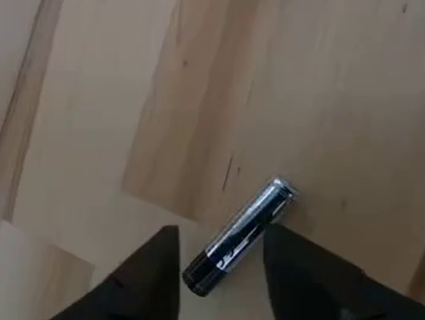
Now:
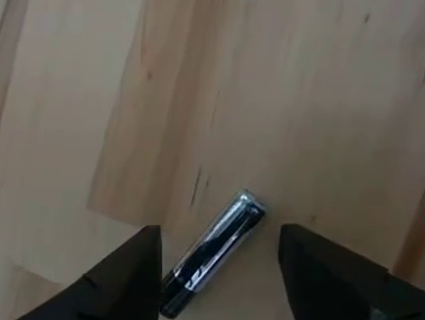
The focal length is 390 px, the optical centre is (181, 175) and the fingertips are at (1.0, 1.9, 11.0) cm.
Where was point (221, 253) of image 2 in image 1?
[252, 235]
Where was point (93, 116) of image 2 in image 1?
[127, 103]
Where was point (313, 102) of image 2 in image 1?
[346, 92]
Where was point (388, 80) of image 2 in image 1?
[423, 71]
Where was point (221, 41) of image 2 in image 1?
[256, 32]
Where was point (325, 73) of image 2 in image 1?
[360, 64]
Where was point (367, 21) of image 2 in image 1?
[405, 11]
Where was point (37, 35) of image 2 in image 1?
[73, 28]
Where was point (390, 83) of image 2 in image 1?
out of view
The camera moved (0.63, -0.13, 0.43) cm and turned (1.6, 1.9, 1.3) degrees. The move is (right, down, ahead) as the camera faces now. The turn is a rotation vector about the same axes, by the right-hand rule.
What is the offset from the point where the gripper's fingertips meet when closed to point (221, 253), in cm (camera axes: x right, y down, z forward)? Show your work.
Match in image 1: (252, 235)
Lens distortion: small
Without the rotation = (252, 235) rotated by (-1.6, -1.9, -1.3) degrees = (240, 244)
Shift in x = 240 - 221 = 19 px
Pixels from centre = 240 - 181 = 59 px
Depth = (focal length * move right - pixels from centre * move ahead) / shift = (390 * 0.63 - 59 * 0.43) / 19 = (245.7 - 25.37) / 19 = 220.33 / 19 = 11.6 cm
Right of the camera = (x - centre x) * depth / focal length = (221 - 181) * 11.6 / 390 = 1.2 cm
Down from the camera = (y - centre y) * depth / focal length = (253 - 175) * 11.6 / 390 = 2.3 cm
From the fingertips = (right, down, depth) - fingertips = (1.2, 2.3, 11.6) - (1.0, 1.9, 11.0) = (0.2, 0.4, 0.6) cm
If I closed now, would that point be between the fingertips? yes
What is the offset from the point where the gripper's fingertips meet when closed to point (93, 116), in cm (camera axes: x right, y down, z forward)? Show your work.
Match in image 1: (127, 103)
Lens distortion: small
Without the rotation = (127, 103) rotated by (-1.6, -1.9, -1.3) degrees = (113, 115)
Shift in x = 113 - 93 = 20 px
Pixels from centre = 113 - 181 = -68 px
Depth = (focal length * move right - pixels from centre * move ahead) / shift = (390 * 0.63 - (-68) * 0.43) / 20 = (245.7 - (-29.24)) / 20 = 274.94 / 20 = 13.7 cm
Right of the camera = (x - centre x) * depth / focal length = (93 - 181) * 13.7 / 390 = -3.1 cm
Down from the camera = (y - centre y) * depth / focal length = (116 - 175) * 13.7 / 390 = -2.1 cm
From the fingertips = (right, down, depth) - fingertips = (-3.1, -2.1, 13.7) - (1.0, 1.9, 11.0) = (-4.1, -4.0, 2.7) cm
If I closed now, would that point be between the fingertips? no
